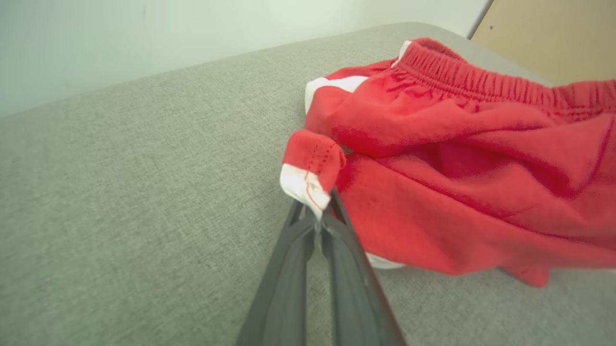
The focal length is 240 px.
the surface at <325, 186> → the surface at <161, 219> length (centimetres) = 8.2
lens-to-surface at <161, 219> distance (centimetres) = 11.2
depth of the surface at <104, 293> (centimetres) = 8.9
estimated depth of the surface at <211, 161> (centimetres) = 14.1
